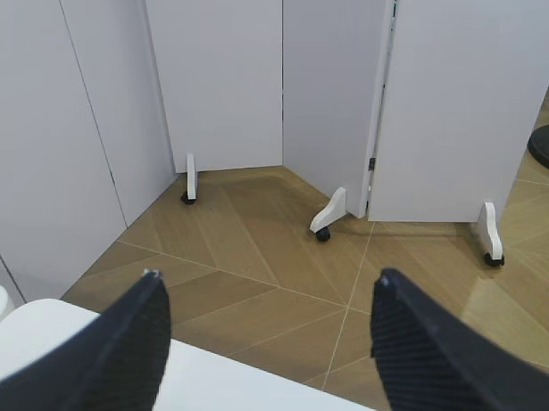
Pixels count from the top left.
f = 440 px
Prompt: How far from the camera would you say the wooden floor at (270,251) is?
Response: 1.4 m

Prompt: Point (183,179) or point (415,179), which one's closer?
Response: Point (415,179)

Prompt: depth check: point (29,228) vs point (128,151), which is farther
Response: Point (128,151)

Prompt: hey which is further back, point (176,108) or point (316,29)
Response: Point (176,108)

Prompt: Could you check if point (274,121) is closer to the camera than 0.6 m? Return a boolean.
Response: False

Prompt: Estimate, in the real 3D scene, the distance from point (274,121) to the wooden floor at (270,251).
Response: 0.5 m

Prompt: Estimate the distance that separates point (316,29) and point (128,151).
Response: 0.7 m

